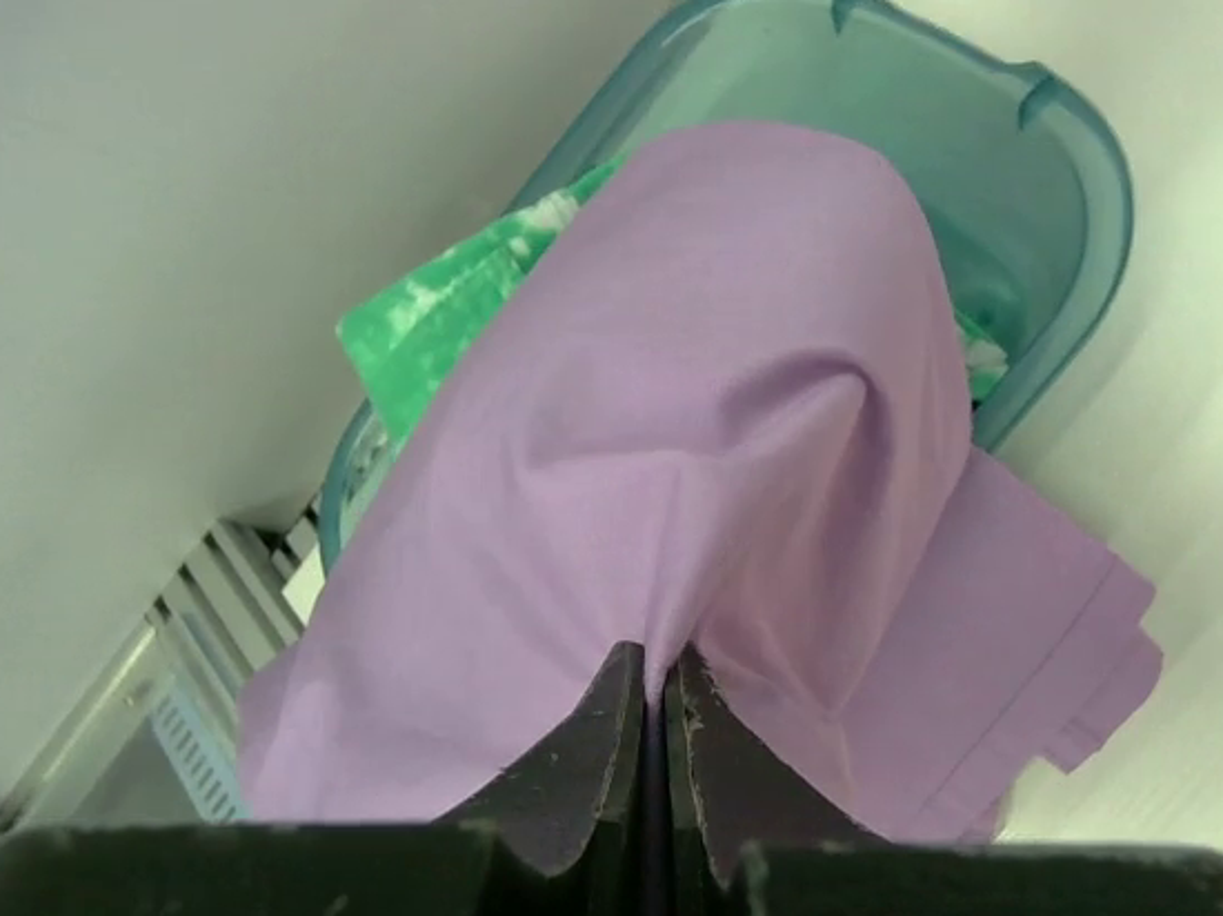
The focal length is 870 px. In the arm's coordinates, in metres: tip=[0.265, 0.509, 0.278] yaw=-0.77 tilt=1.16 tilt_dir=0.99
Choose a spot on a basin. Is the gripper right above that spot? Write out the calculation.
Basin: pixel (1064, 138)
Going straight down, the gripper lands at: (855, 708)
Gap right in the image ≈ 0.084 m
Gap up in the image ≈ 0.204 m
Image right, in the arm's axes = (cos(yaw), sin(yaw)) = (cos(-0.77), sin(-0.77)) = (0.718, -0.696)
Image up, in the arm's axes = (-sin(yaw), cos(yaw)) = (0.696, 0.718)
Move = gap right · image right + gap up · image up = 0.084 · (0.718, -0.696) + 0.204 · (0.696, 0.718) = (0.202, 0.088) m
Target = tip + move = (0.265, 0.509) + (0.202, 0.088) = (0.467, 0.597) m
Length of the move = √(0.202² + 0.088²) = 0.220 m
Lined up (within 0.02 m)? 0.220 ≥ 0.02, so no
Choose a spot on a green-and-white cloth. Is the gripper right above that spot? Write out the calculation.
Green-and-white cloth: pixel (463, 301)
Going straight down, the gripper lands at: (855, 708)
Gap right in the image ≈ -0.159 m
Gap up in the image ≈ 0.177 m
Image right, in the arm's axes = (cos(yaw), sin(yaw)) = (cos(-0.77), sin(-0.77)) = (0.718, -0.696)
Image up, in the arm's axes = (-sin(yaw), cos(yaw)) = (0.696, 0.718)
Move = gap right · image right + gap up · image up = -0.159 · (0.718, -0.696) + 0.177 · (0.696, 0.718) = (0.009, 0.238) m
Target = tip + move = (0.265, 0.509) + (0.009, 0.238) = (0.274, 0.747) m
Length of the move = √(0.009² + 0.238²) = 0.238 m
Lined up (within 0.02 m)? 0.238 ≥ 0.02, so no
